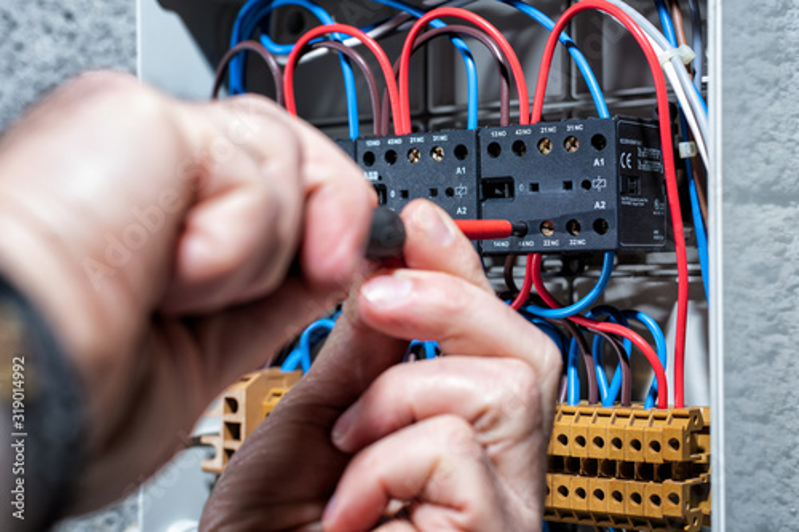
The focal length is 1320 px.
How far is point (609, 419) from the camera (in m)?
0.521
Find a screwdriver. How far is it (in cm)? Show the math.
Location: (397, 234)
Endpoints: (369, 237), (526, 227)
Size in the image = sqrt((526 - 369)^2 + (237 - 227)^2) = 157 px
Physical size ≈ 4.6 cm
Depth = focal length * physical size / size in the image = 1320 * 4.6 / 157 = 38.7 cm
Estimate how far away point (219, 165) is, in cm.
32.4
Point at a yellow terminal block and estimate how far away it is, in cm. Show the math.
Location: (630, 468)
Endpoints: (550, 465), (708, 472)
Size in the image = sqrt((708 - 550)^2 + (472 - 465)^2) = 158 px
Physical size ≈ 6.2 cm
Depth = focal length * physical size / size in the image = 1320 * 6.2 / 158 = 51.8 cm
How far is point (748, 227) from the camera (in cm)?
45.2
